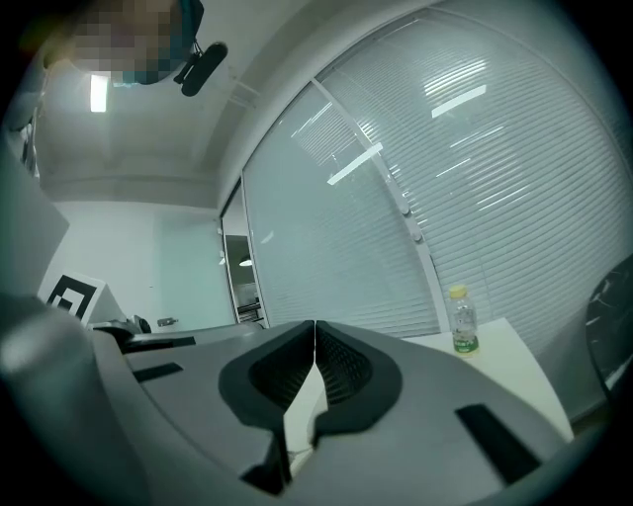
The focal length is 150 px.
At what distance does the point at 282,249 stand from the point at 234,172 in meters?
1.218

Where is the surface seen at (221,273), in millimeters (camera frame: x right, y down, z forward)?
(-1151, 291, 1584)

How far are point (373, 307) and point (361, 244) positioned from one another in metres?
0.248

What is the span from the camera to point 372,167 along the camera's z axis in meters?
0.518

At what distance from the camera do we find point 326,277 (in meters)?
0.663

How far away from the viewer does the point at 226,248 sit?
1.760m

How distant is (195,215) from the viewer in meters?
1.587

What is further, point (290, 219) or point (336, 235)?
point (290, 219)

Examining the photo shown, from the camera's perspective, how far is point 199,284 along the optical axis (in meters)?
1.377

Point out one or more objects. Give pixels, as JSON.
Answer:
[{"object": "yellow cap", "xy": [457, 293]}]

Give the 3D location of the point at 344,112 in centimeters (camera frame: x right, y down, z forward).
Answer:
(13.0, -66.4, 56.7)

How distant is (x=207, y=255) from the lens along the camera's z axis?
154.4 centimetres

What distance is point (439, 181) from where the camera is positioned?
0.367 metres

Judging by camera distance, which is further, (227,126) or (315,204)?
(227,126)

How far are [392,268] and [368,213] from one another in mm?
218

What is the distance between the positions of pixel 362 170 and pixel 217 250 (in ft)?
6.002

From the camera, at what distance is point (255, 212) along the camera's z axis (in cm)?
107.7

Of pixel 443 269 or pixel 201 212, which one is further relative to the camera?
pixel 201 212
